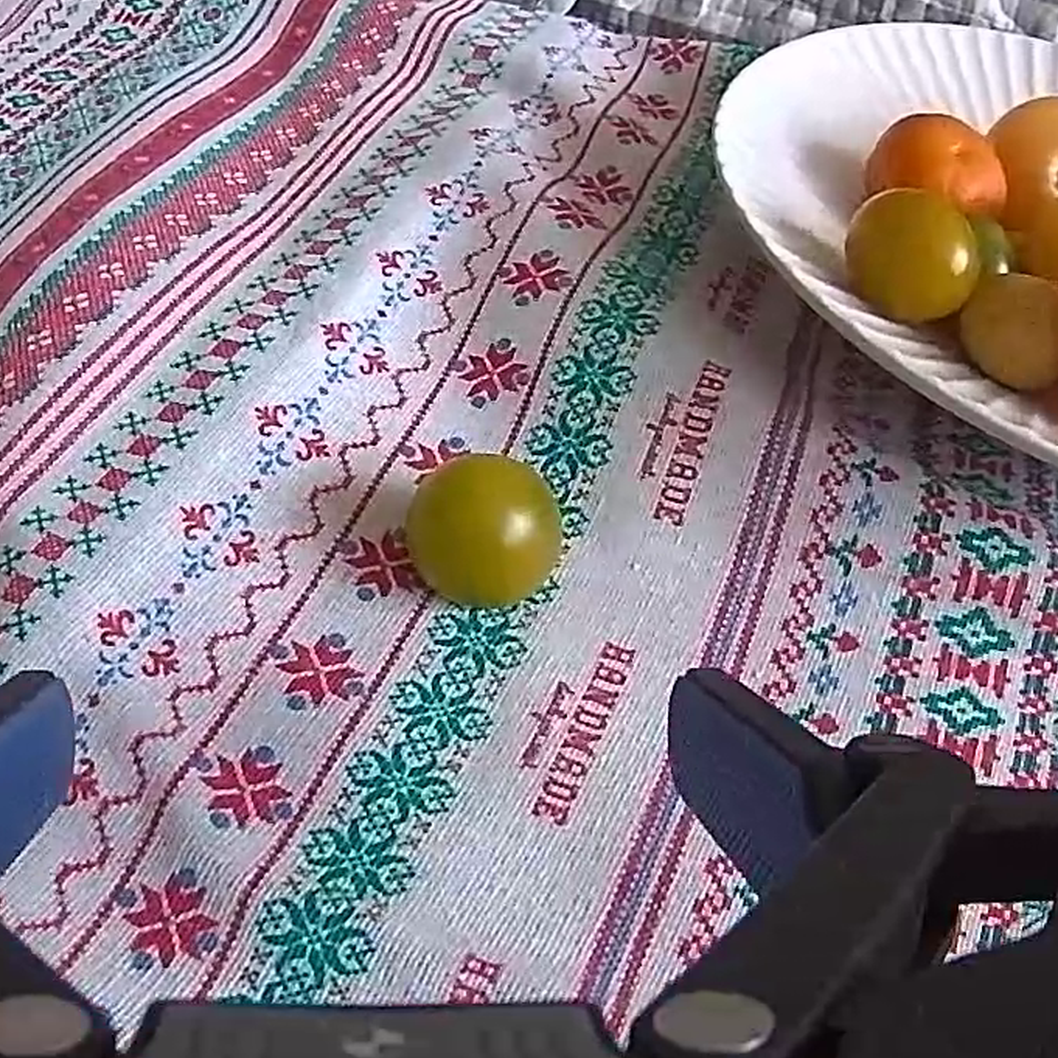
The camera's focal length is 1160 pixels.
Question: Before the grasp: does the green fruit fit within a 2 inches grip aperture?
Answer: Yes

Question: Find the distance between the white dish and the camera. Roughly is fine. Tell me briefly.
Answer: Depth: 12 inches.

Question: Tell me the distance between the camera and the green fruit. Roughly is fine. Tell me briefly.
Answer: It's 8 inches away.

